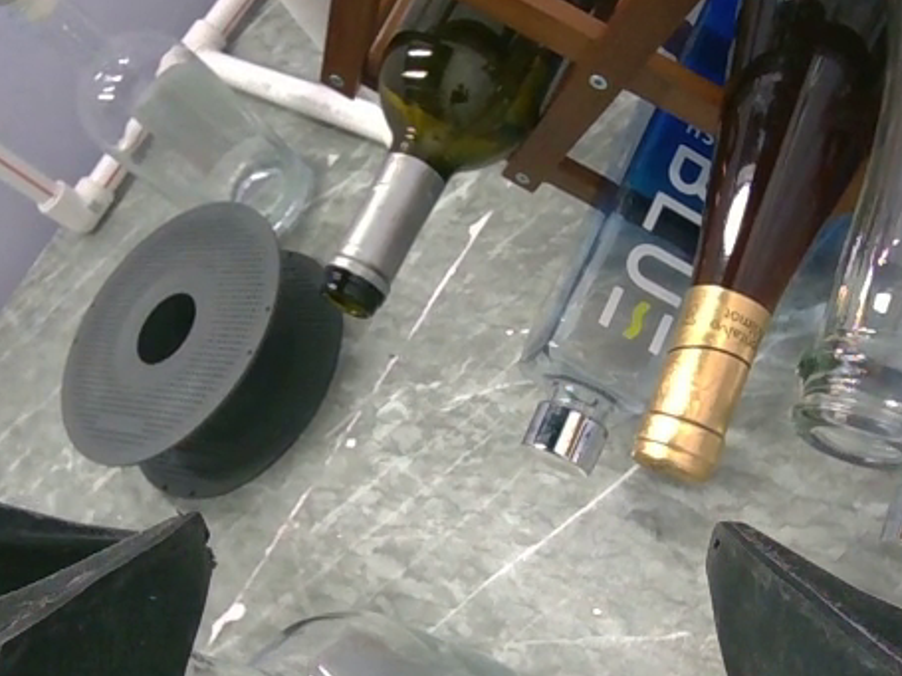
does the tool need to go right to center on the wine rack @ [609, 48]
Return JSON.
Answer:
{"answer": true}
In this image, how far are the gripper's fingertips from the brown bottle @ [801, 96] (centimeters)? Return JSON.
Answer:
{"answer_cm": 22.4}
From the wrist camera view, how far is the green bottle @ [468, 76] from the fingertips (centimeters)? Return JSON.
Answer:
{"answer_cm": 27.3}
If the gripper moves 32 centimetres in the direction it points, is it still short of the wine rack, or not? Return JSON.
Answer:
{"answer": false}
